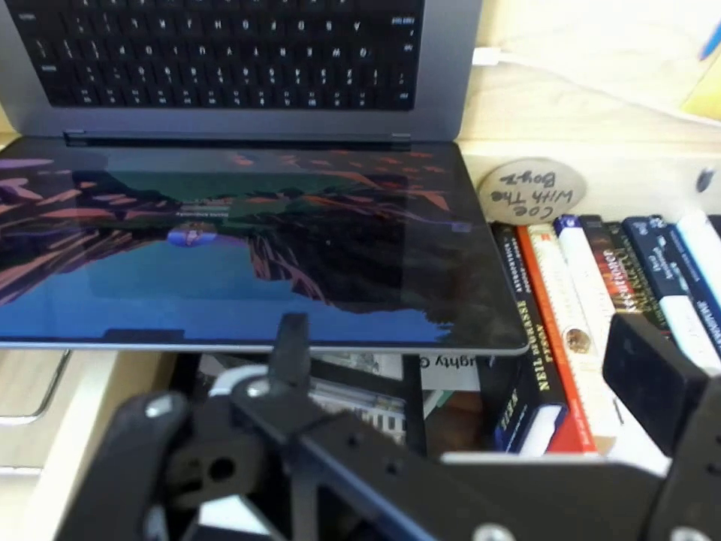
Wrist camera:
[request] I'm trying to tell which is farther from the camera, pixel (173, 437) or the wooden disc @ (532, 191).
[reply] The more distant is the wooden disc @ (532, 191).
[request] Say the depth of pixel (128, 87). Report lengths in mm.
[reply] Maybe 408 millimeters.
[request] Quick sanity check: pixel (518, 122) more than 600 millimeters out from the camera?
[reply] no
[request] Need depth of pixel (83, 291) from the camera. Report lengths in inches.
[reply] The depth is 10.7 inches.
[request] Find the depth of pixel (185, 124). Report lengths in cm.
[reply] Around 43.2 centimeters.
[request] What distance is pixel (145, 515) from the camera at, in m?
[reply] It's 0.081 meters away.
